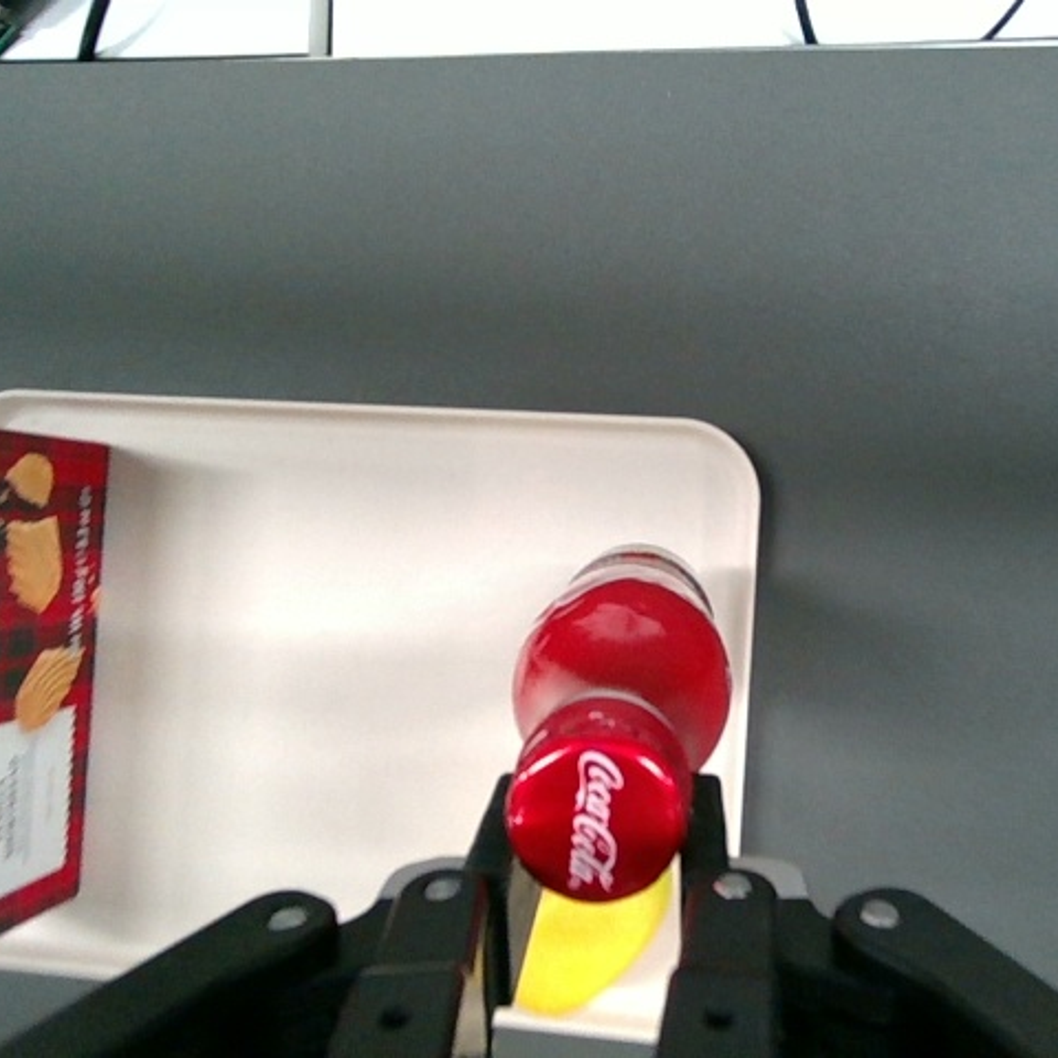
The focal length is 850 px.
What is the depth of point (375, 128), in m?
0.385
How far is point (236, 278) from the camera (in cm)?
38.9
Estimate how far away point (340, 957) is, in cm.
10.3
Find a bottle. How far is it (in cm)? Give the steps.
Pixel: (624, 666)
Endpoints: (514, 688), (708, 755)
Size in pixels = √((708 - 514)² + (755 - 688)²) = 205 px
True size ≈ 4.1 cm
Distance from the camera = focal length × true size / size in pixels = 850 × 4.1 / 205 = 17.0 cm
